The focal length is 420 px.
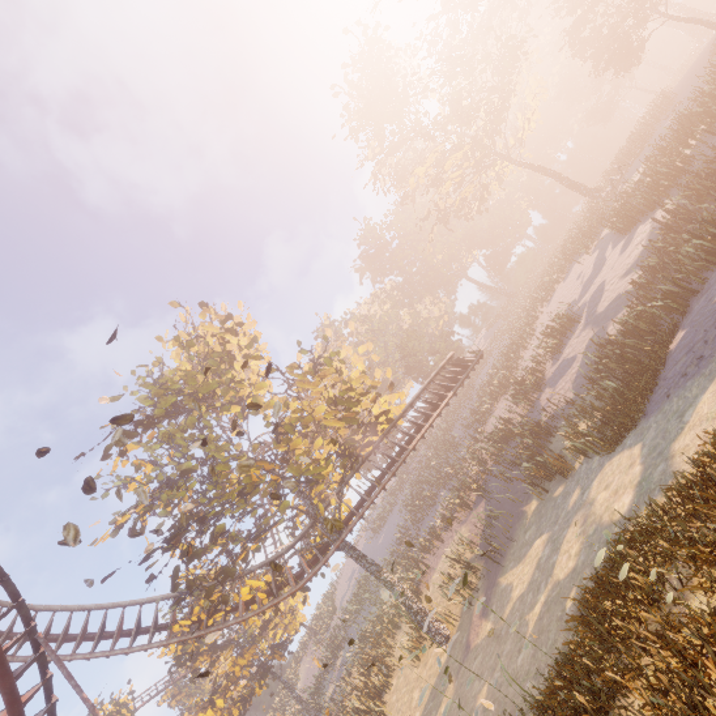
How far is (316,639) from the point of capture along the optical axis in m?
57.7

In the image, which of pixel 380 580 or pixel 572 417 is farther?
pixel 380 580

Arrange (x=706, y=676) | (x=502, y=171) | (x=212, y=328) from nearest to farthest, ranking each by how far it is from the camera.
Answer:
1. (x=706, y=676)
2. (x=212, y=328)
3. (x=502, y=171)

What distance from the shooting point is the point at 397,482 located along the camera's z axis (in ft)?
215

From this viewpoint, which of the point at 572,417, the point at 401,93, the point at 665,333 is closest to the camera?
the point at 665,333

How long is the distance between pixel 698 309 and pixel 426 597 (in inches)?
467

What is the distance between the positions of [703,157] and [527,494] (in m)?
17.3

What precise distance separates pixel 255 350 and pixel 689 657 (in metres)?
25.1

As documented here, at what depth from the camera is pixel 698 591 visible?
560cm

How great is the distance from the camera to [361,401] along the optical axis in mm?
19904

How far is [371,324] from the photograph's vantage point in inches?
2636

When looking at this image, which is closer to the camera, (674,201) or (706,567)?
(706,567)

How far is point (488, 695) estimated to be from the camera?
11345mm

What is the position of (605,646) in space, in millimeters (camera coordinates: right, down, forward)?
(4022, 4670, 6892)

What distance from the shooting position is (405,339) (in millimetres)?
55183

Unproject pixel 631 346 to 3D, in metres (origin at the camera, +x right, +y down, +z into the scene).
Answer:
(11.28, -0.47, 17.07)

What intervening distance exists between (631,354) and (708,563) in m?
11.9

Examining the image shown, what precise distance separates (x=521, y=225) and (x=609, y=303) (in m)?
53.2

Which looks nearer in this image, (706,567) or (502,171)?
(706,567)

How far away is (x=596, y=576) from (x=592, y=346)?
1516cm

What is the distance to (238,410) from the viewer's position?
937 inches

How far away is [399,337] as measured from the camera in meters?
66.1

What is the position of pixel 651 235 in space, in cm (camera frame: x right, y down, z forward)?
(1517, -633, 2124)
